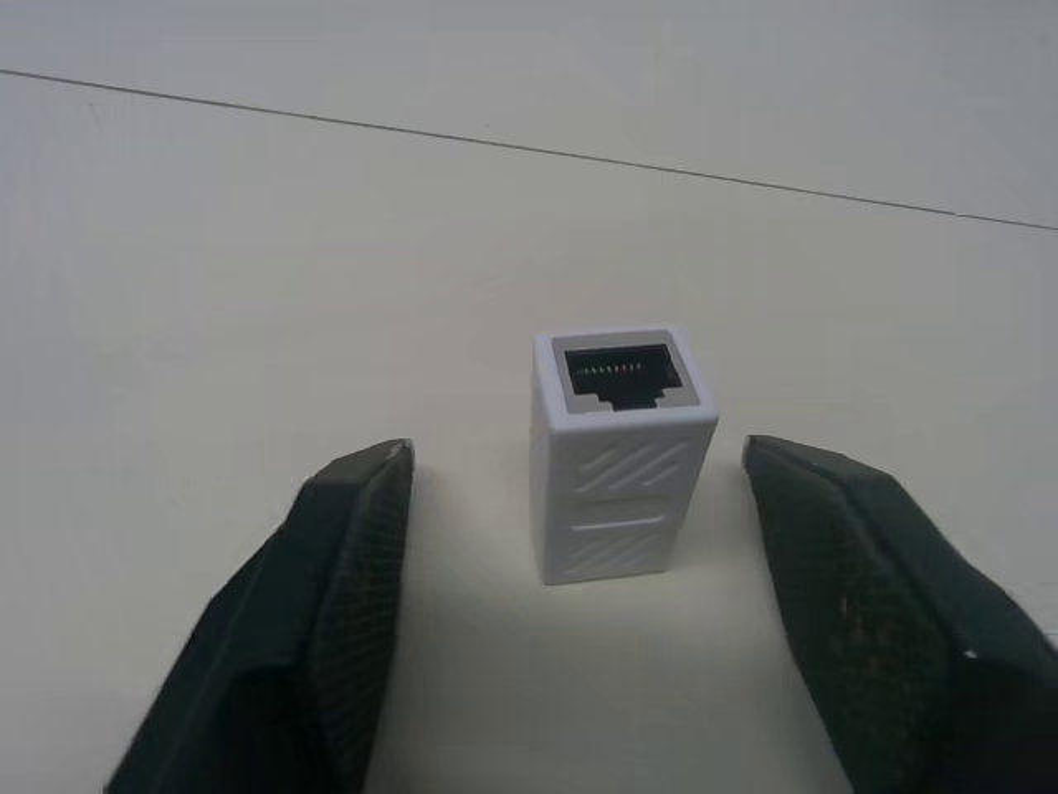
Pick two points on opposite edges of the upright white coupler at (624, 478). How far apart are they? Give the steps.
Physical size ≈ 3.6 cm
Endpoints: (624, 330), (624, 576)
Size in the image = 576 − 330 = 246 px
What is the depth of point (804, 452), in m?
0.092
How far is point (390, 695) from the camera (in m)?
0.083
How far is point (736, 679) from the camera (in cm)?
8.6
